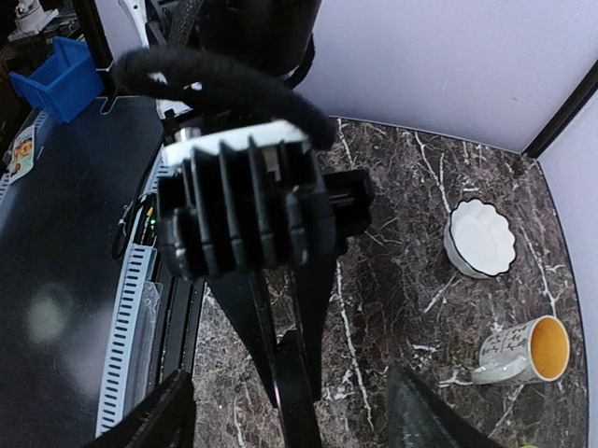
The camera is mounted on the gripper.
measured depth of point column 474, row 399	0.373 meters
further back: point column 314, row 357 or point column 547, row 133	point column 547, row 133
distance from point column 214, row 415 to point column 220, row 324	0.123 meters
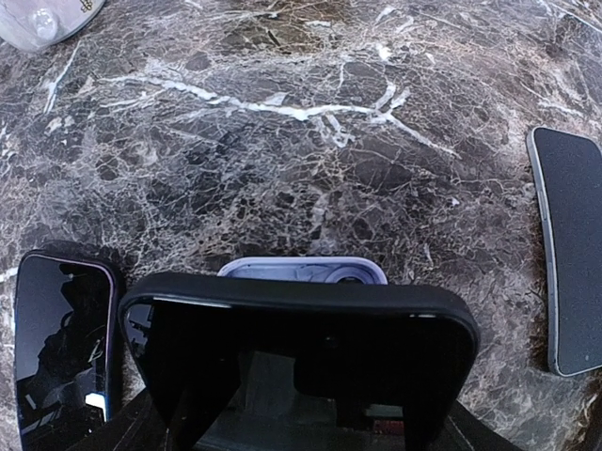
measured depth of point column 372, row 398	0.062 meters
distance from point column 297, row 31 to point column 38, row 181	0.195 meters
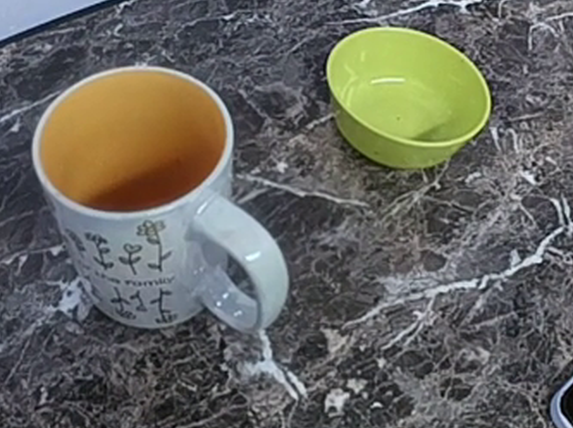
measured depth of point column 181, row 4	0.485 meters
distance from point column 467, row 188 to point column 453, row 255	0.058 meters
